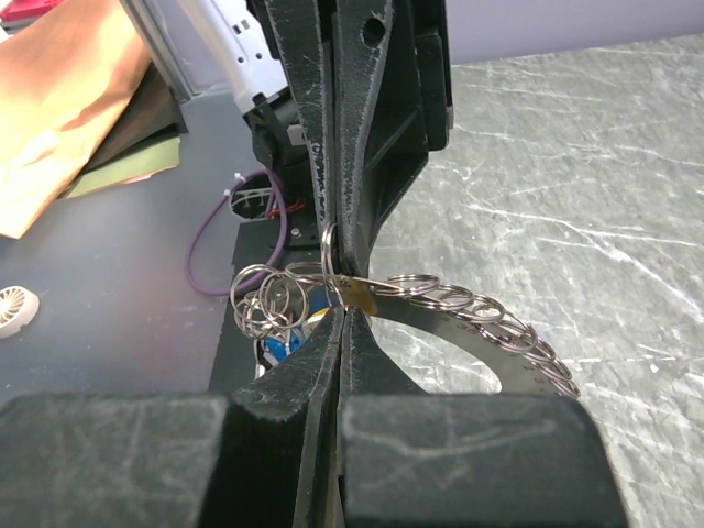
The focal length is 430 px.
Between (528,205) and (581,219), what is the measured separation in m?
0.058

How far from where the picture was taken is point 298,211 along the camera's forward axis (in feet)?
1.772

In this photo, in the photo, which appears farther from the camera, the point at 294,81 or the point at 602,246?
the point at 602,246

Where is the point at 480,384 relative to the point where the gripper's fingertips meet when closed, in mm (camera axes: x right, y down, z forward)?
(113, 92, 240)

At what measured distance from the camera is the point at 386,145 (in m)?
0.165

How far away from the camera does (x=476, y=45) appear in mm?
696

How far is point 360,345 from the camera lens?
0.104 meters

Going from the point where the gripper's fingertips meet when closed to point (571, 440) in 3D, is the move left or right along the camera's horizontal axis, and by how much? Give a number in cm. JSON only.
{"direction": "right", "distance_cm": 2.1}

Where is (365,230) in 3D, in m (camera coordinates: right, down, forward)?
(0.002, -0.011, 0.155)

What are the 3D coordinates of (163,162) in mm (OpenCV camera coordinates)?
(-299, -151, 653)

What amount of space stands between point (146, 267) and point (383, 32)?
484 mm

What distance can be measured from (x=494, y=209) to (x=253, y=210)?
0.299 meters

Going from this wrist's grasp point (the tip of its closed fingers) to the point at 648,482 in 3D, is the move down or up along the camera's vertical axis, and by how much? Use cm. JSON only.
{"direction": "down", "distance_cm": 14.9}

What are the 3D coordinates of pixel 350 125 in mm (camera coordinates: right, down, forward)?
(-3, -46, 145)

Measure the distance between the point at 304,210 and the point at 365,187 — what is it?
1.291ft

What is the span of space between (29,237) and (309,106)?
644mm

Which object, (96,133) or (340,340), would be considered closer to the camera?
(340,340)

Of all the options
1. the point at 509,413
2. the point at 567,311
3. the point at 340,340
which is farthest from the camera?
the point at 567,311

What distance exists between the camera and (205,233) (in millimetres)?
551

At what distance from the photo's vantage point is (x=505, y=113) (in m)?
0.601

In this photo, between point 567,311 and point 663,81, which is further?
point 663,81

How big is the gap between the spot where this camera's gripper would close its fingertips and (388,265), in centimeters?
33.5

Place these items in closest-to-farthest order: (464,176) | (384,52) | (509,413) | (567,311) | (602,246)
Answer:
(509,413), (384,52), (567,311), (602,246), (464,176)

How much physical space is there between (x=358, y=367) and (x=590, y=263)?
1.393ft

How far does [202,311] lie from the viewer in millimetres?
481

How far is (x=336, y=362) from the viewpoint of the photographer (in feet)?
0.312

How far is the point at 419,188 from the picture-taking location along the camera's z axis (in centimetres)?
54.3
